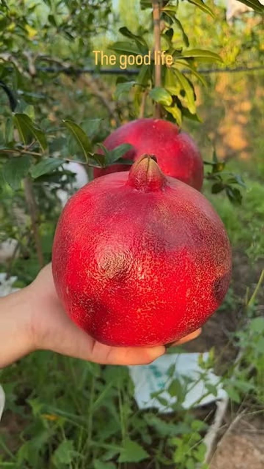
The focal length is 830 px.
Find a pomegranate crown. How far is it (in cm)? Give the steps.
Pixel: (146, 174)
Edge pixels: (141, 156), (151, 191)
Span in the image = √((151 - 141)² + (191 - 156)²) = 36 px
Actual span ≈ 3.2 cm
Distance = focal length × actual span / span in the image = 830 × 3.2 / 36 = 73.8 cm
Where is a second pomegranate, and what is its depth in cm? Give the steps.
Pixel: (160, 145)
Edge pixels: (109, 135), (202, 163)
Span in the image = √((202 - 109)² + (163 - 135)²) = 97 px
Actual span ≈ 9.8 cm
Distance = focal length × actual span / span in the image = 830 × 9.8 / 97 = 83.9 cm
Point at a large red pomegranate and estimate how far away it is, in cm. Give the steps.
Pixel: (140, 258)
Edge pixels: (114, 173), (165, 342)
Span in the image = √((165 - 114)² + (342 - 173)²) = 177 px
Actual span ≈ 14.9 cm
Distance = focal length × actual span / span in the image = 830 × 14.9 / 177 = 69.9 cm
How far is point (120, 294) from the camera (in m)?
0.696
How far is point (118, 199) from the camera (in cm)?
70.3
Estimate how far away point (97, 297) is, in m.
0.703
